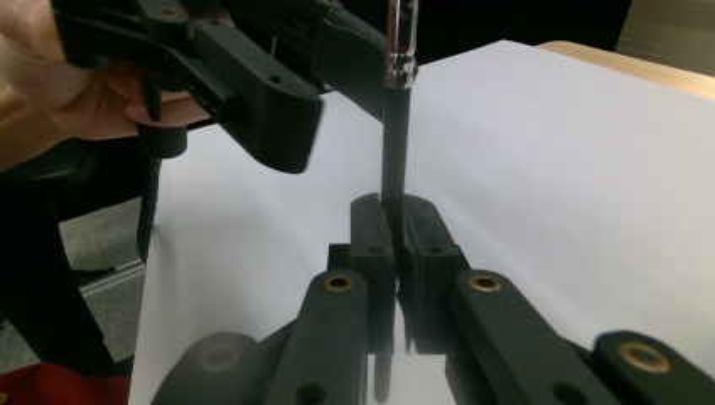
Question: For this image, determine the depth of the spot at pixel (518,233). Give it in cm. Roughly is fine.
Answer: Maybe 24cm.

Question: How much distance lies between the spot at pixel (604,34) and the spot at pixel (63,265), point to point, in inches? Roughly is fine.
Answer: It's about 55in.

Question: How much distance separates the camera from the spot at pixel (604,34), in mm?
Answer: I'd say 1087mm.

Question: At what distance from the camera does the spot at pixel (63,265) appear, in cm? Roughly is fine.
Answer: About 38cm from the camera.

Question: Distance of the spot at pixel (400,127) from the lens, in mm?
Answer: Close to 90mm.

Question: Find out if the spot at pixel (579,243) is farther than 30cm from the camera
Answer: no

